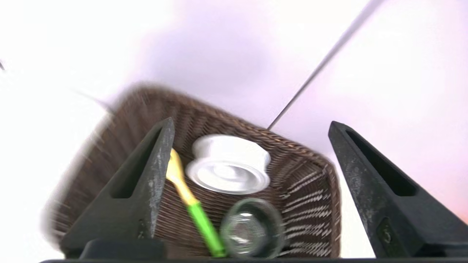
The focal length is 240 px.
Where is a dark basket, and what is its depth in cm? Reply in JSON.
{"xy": [301, 192], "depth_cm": 36.2}
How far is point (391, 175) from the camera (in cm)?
9.0
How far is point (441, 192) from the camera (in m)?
0.360
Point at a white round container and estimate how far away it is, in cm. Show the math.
Location: (228, 165)
Edge pixels: (195, 159), (265, 170)
Span in pixels = √((265 − 195)² + (170 − 159)²) = 71 px
Actual span ≈ 9.0 cm
Depth = focal length × actual span / span in pixels = 240 × 9.0 / 71 = 30.4 cm
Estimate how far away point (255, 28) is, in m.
0.220
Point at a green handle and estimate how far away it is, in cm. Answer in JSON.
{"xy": [207, 230], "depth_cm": 32.2}
